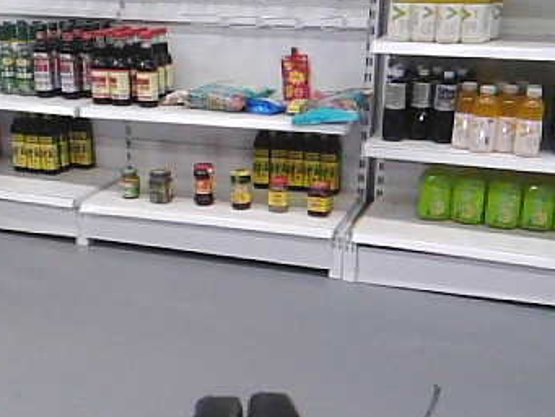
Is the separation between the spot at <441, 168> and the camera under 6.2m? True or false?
True
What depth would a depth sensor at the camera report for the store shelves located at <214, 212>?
~2.58m
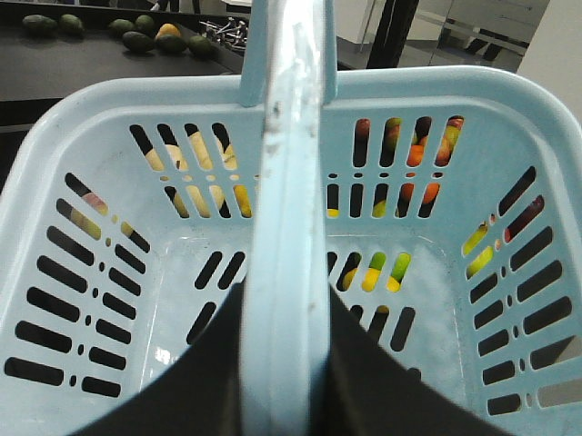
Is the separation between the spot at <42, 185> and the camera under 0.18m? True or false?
False
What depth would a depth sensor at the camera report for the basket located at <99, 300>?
~0.28m
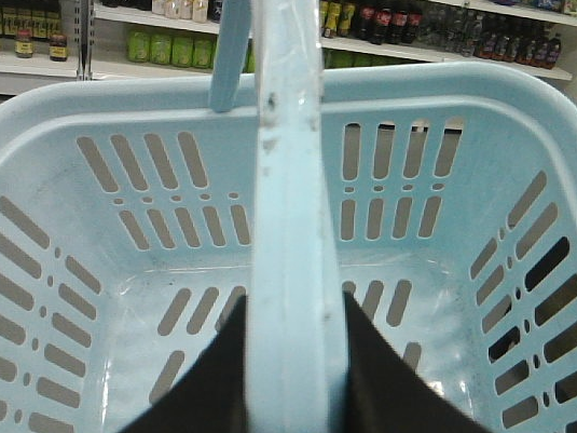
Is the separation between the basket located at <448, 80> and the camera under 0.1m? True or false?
False
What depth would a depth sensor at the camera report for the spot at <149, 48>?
~2.54m
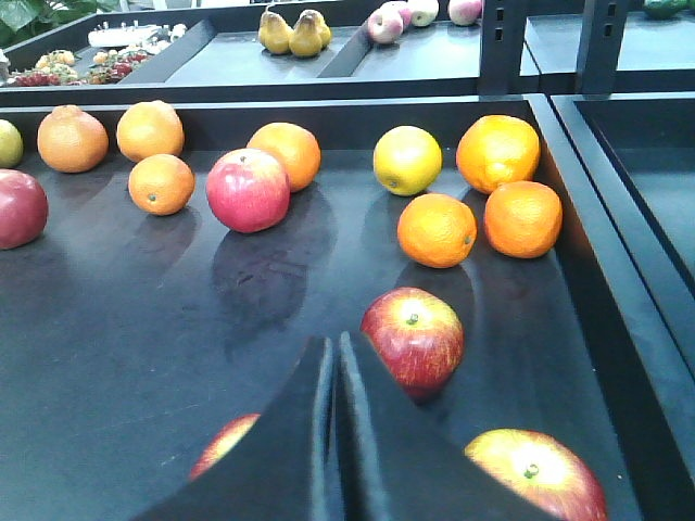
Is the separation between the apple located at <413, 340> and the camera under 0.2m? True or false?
False
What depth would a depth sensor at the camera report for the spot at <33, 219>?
~0.63m
